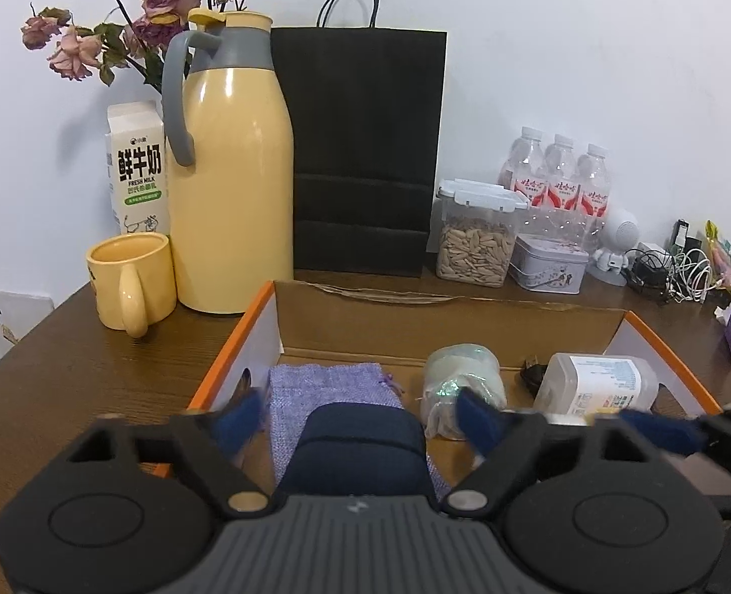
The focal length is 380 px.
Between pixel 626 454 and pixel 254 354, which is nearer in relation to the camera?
pixel 626 454

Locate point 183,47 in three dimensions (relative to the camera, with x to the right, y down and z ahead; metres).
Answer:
(-0.147, -0.204, 0.229)

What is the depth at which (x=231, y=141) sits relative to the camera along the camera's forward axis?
30.3 cm

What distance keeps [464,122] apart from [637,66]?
14.78 inches

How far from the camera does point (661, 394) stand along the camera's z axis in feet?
0.737

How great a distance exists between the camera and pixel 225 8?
1.043 feet

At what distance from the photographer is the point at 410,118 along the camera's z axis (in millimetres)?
416

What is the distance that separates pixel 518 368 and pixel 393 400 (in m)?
0.129

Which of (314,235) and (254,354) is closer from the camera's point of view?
(254,354)

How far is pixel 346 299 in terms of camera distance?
29.3cm

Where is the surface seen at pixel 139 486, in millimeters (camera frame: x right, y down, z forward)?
(-43, 36, 55)

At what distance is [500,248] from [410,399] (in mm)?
271

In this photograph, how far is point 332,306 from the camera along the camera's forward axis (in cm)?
29.7

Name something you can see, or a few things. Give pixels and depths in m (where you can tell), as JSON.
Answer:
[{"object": "navy zip case", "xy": [362, 452]}, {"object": "yellow thermos", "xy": [231, 191], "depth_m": 0.323}, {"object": "open cardboard box", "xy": [462, 326], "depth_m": 0.300}, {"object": "purple pouch", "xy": [326, 382], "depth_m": 0.276}, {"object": "labelled plastic bottle", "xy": [598, 382], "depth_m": 0.207}]

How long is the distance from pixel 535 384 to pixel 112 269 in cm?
39.1

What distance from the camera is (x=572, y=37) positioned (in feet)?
1.431

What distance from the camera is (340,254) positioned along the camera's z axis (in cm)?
49.2

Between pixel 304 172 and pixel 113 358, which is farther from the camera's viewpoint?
pixel 304 172
